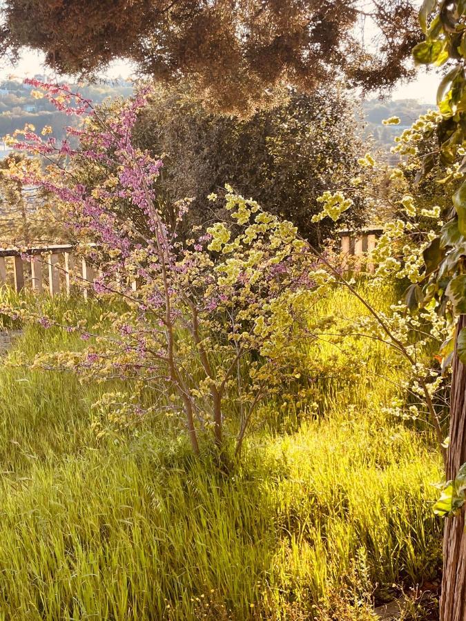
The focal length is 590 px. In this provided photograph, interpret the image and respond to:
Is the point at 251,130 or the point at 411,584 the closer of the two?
the point at 411,584

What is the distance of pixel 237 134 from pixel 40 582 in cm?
429

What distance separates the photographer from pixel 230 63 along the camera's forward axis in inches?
135

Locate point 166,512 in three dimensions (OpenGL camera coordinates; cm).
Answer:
(-29, -89, -261)

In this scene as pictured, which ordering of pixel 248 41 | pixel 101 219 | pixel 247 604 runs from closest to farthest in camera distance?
pixel 247 604
pixel 101 219
pixel 248 41

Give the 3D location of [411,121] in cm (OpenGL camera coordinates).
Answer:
(78, 82, -256)

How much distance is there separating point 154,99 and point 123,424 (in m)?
3.76

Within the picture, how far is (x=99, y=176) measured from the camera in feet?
24.1

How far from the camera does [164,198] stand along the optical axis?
653 cm

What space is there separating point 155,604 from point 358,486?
101cm

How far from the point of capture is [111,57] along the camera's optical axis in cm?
332

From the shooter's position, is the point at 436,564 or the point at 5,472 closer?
the point at 436,564

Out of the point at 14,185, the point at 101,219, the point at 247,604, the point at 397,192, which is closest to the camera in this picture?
the point at 247,604

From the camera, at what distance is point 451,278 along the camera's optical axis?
1165 mm

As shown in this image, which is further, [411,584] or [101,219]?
[101,219]

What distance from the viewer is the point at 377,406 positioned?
3.64 metres

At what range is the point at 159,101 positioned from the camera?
6.16 m

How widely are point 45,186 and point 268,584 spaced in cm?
213

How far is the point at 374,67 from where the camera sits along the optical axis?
4023 millimetres

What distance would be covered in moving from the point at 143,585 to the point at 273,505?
682 millimetres

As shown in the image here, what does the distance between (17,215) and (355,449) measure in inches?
555

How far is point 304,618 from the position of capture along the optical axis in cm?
201

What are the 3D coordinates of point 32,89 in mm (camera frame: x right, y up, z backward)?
(-1022, 1130, -3012)
